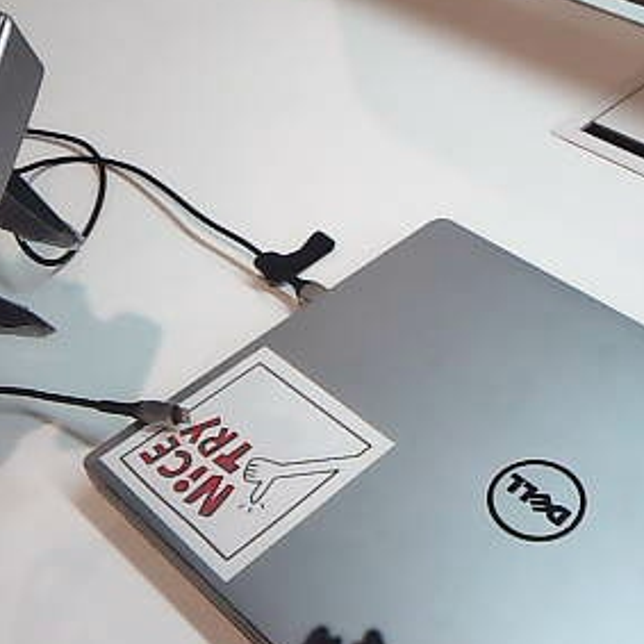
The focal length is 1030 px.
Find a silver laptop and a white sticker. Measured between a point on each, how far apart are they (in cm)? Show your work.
Silver laptop: at (640, 583), depth ≈ 39.4 cm
White sticker: at (269, 447), depth ≈ 44.9 cm
Difference across the image ≈ 15.6 cm
Depth difference = 44.9 − 39.4 = 5.5 cm
Total distance = √(difference across the image² + depth difference²) = √(15.6² + 5.5²) = 16.5 cm
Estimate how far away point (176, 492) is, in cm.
43.2
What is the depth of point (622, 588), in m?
0.393
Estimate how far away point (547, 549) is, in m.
0.406
